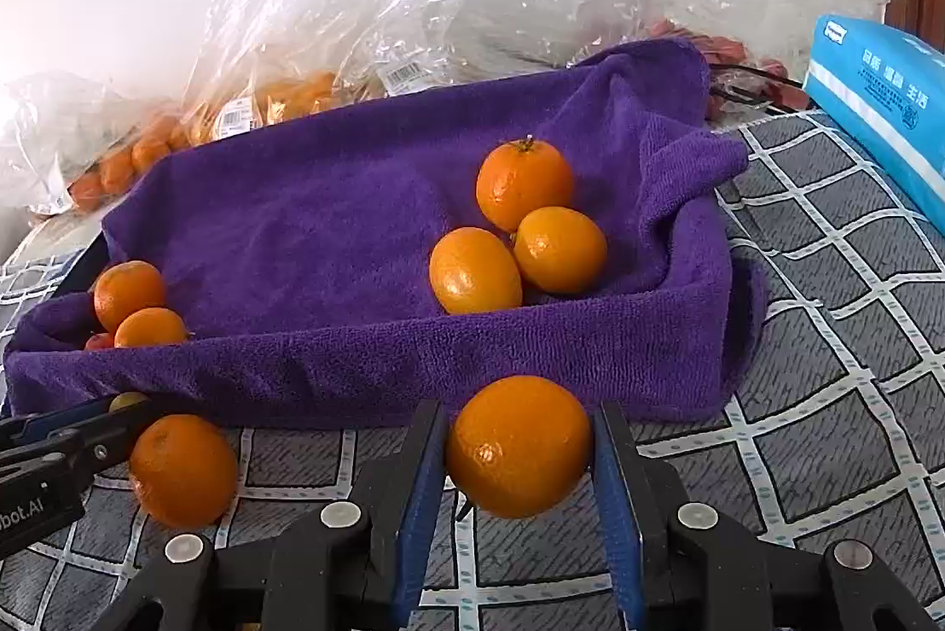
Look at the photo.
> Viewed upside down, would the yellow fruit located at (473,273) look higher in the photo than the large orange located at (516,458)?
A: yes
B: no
B: no
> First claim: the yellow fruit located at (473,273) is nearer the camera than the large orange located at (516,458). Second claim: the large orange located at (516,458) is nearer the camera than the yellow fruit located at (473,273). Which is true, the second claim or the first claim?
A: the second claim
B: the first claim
A: the second claim
